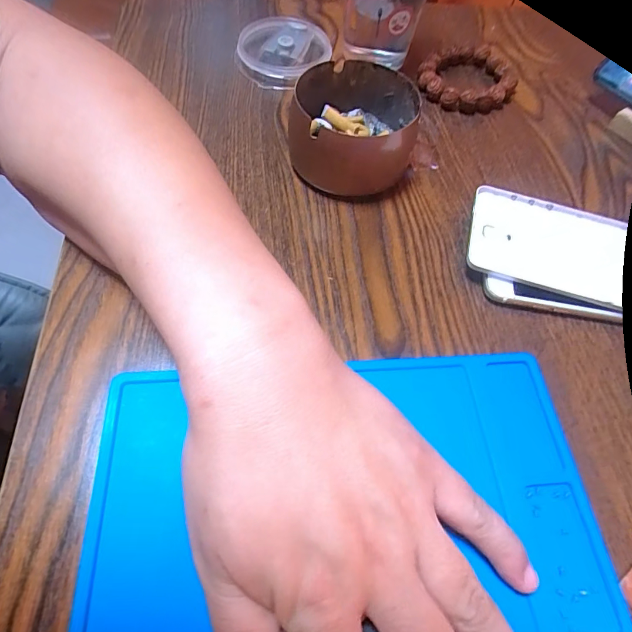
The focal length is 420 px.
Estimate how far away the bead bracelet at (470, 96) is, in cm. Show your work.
Endpoints: (416, 80), (517, 80)
True size ≈ 8.7 cm
Size in pixels = 517 - 416 = 101 px
Distance from the camera = focal length · true size / size in pixels = 420 · 8.7 / 101 = 36.2 cm
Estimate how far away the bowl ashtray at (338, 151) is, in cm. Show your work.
Endpoints: (351, 59), (351, 197)
True size ≈ 9.7 cm
Size in pixels = 197 - 59 = 138 px
Distance from the camera = focal length · true size / size in pixels = 420 · 9.7 / 138 = 29.5 cm
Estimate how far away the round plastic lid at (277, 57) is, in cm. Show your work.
Endpoints: (235, 52), (332, 52)
True size ≈ 8.5 cm
Size in pixels = 332 - 235 = 97 px
Distance from the camera = focal length · true size / size in pixels = 420 · 8.5 / 97 = 36.8 cm
